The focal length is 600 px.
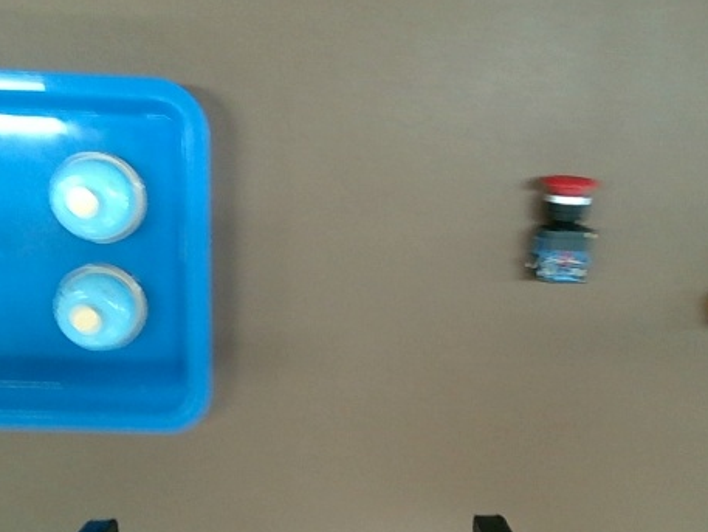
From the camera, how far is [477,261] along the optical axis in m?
0.478

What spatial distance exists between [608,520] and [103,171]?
51.4 centimetres

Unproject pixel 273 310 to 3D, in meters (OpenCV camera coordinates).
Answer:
(-0.064, 0.036, 0.477)

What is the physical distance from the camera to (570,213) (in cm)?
44.7

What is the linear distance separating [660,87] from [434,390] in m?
0.288

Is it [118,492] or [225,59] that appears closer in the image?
[225,59]

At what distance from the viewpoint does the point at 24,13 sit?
424 mm

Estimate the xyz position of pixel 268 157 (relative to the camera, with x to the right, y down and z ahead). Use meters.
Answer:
(-0.064, -0.081, 0.454)

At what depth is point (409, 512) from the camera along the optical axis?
20.39 inches

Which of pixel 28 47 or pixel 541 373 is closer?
pixel 28 47

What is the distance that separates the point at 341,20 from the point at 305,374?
270 mm

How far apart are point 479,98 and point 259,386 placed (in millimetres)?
283

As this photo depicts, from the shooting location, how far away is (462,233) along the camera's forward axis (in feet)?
1.552

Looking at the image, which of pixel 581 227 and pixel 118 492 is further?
pixel 118 492

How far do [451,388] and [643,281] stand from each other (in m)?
0.178

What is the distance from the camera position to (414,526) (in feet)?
1.710

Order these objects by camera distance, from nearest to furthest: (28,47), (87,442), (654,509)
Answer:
(28,47) < (87,442) < (654,509)

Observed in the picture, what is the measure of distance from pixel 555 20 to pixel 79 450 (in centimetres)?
50.4

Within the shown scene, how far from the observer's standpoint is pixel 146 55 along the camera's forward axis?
1.426ft

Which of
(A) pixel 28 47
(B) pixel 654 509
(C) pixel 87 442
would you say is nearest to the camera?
(A) pixel 28 47

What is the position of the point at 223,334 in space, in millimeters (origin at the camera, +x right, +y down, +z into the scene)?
(-105, 55, 478)

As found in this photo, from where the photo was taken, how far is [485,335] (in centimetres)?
49.1

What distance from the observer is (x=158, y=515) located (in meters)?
0.505
